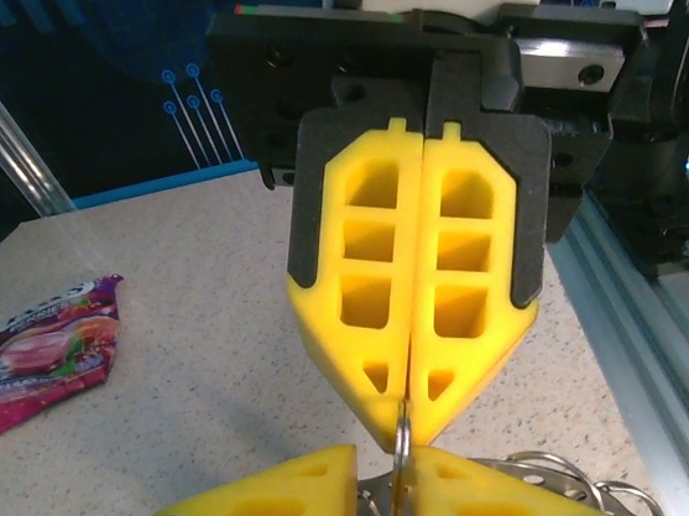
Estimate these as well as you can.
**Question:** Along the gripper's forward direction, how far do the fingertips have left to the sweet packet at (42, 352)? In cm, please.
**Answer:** Estimated 26.9 centimetres.

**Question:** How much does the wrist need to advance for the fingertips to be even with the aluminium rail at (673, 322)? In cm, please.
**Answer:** 20.6 centimetres in the pointing direction.

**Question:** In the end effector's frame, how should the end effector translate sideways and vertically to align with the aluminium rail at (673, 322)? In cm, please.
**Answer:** The gripper should go 18.9 centimetres right and 8.4 centimetres down.

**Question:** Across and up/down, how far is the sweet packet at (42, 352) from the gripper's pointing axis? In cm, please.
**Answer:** In the gripper's own frame, pointing the fingers straight at the sweet packet at (42, 352) calls for a shift of 29.1 centimetres left and 15.5 centimetres down.

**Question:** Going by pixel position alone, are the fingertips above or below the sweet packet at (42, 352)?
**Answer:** The fingertips appear below the sweet packet at (42, 352) in the picture.

